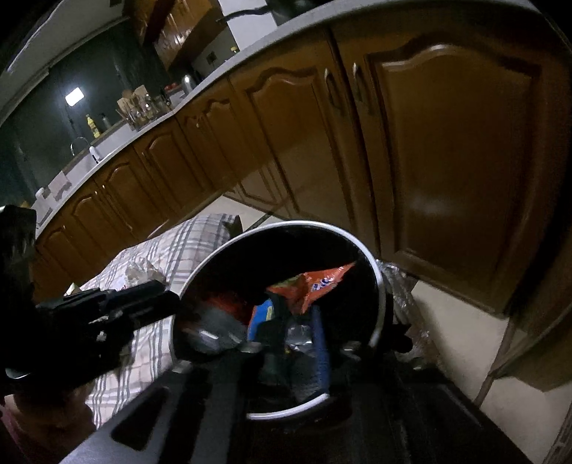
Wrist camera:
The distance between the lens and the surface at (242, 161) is 102 cm.
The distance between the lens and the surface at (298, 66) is 45 cm.
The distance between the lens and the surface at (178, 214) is 146 cm.
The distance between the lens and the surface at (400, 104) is 37 cm.
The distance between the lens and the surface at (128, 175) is 116 cm.
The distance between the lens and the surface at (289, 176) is 82 cm.
